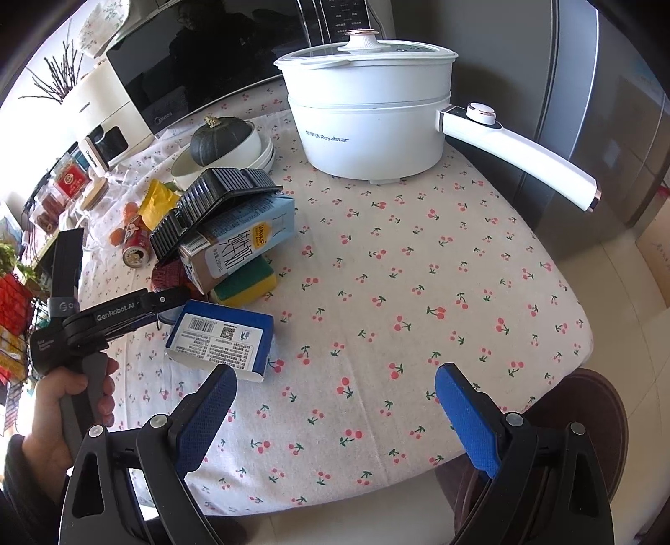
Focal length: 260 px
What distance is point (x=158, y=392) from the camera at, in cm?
23.4 cm
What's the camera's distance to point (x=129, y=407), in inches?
9.0 in
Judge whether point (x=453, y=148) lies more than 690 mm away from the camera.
No
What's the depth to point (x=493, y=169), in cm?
39.3 cm
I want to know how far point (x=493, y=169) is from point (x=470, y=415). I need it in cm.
50.1 cm
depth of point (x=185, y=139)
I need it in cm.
39.4 cm
